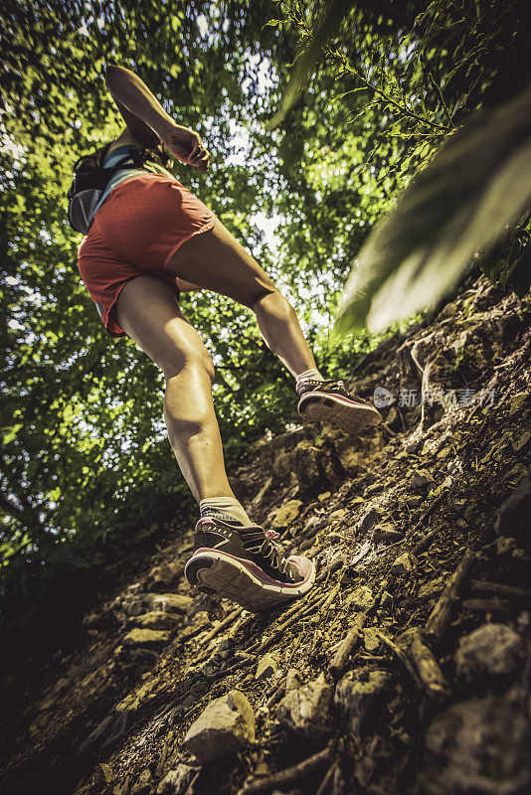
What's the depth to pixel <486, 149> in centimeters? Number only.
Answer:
27.9
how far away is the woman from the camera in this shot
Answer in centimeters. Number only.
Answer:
92.2
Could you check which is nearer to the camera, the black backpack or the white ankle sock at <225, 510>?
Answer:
white ankle sock
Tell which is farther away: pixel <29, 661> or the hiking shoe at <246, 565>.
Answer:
pixel <29, 661>
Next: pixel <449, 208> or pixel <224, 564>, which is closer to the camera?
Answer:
pixel <449, 208>
